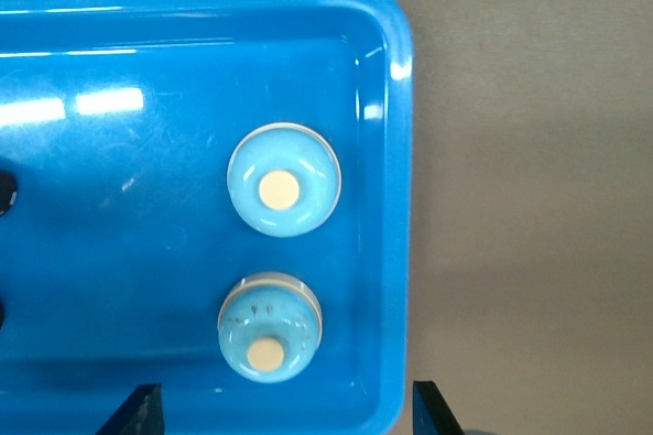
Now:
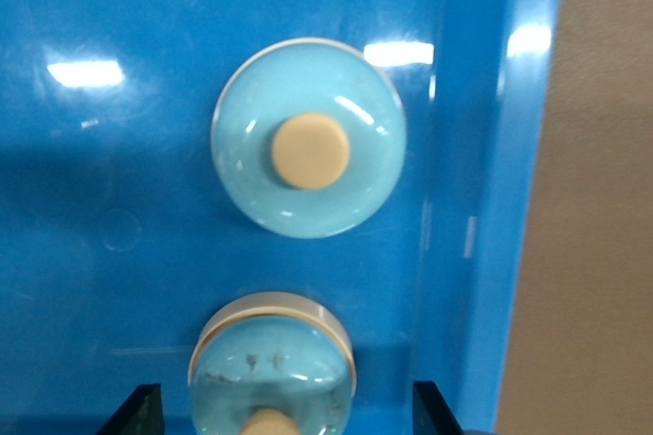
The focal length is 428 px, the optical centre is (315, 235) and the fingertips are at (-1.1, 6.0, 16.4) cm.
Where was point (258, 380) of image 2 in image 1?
[258, 320]
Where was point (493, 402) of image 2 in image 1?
[404, 329]
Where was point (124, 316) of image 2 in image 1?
[177, 290]
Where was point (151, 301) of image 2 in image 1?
[194, 279]
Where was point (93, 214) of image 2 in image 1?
[157, 226]
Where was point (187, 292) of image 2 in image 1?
[216, 273]
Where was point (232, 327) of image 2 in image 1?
[243, 292]
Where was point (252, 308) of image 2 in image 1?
[255, 281]
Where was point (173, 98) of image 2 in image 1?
[204, 157]
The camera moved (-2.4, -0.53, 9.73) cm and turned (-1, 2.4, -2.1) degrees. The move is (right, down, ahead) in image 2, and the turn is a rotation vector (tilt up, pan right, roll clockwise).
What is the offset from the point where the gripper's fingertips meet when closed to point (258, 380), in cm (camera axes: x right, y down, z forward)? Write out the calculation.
Match in image 1: (258, 320)
Lens distortion: small
Without the rotation = (258, 320) rotated by (1, -2.4, 2.1) degrees = (237, 310)
Disparity in y = 310 - 380 = -70 px
Pixels from centre = 310 - 235 = 75 px
Depth = (focal length * move down - pixels from centre * move ahead) / disparity = (428 * (-0.53) - 75 * 9.73) / (-70) = (-226.84 - 729.75) / (-70) = -956.59 / (-70) = 13.7 cm
Right of the camera = (x - centre x) * depth / focal length = (258 - 315) * 13.7 / 428 = -1.8 cm
Down from the camera = (y - centre y) * depth / focal length = (380 - 235) * 13.7 / 428 = 4.6 cm
Offset = (right, down, depth) - fingertips = (-1.8, 4.6, 13.7) - (-1.1, 6.0, 16.4) = (-0.7, -1.4, -2.7) cm
Is that point where the fingertips would close? maybe
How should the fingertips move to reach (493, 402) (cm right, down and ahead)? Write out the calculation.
Match in image 1: (404, 329)
Lens distortion: small
Without the rotation = (404, 329) rotated by (1, -2.4, 2.1) degrees = (382, 323)
Disparity in x = 382 - 493 = -111 px
Pixels from centre = 382 - 315 = 67 px
Depth = (focal length * move right - pixels from centre * move ahead) / disparity = (428 * (-2.4) - 67 * 9.73) / (-111) = (-1027.2 - 651.91) / (-111) = -1679.11 / (-111) = 15.1 cm
Right of the camera ≈ 6.4 cm
Down from the camera ≈ 6.0 cm
Offset = (right, down, depth) - fingertips = (6.4, 6.0, 15.1) - (-1.1, 6.0, 16.4) = (7.5, 0.0, -1.3) cm
Is that point where the fingertips would close? no
